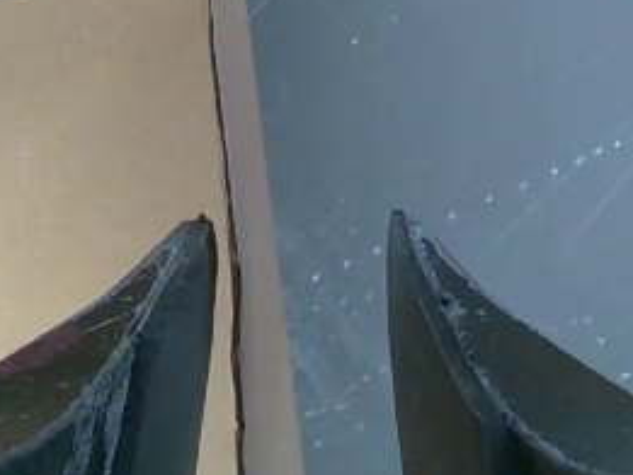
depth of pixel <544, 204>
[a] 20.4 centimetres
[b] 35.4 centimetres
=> b
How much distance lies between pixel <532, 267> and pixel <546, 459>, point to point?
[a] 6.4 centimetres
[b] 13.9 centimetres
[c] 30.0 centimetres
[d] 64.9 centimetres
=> c
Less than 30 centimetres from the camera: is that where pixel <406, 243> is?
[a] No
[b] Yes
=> b
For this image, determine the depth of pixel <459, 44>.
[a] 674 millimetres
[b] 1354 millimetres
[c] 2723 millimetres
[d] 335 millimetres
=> d
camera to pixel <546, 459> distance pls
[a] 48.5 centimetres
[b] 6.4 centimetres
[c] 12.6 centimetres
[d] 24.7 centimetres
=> b
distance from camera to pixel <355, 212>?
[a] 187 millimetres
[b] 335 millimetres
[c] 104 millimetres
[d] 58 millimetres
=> b
